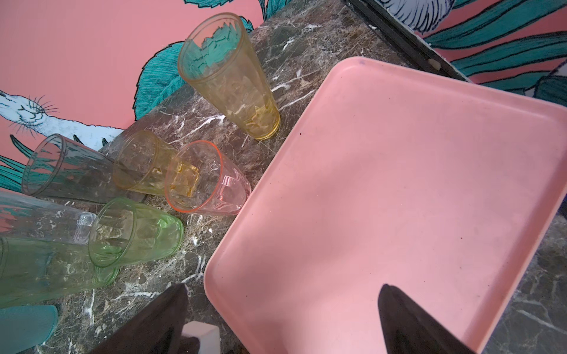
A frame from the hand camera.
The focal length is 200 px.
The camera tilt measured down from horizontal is 63 deg.
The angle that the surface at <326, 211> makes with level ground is 1 deg.
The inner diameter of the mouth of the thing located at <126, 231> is 3.1 in.
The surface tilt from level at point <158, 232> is 82 deg.
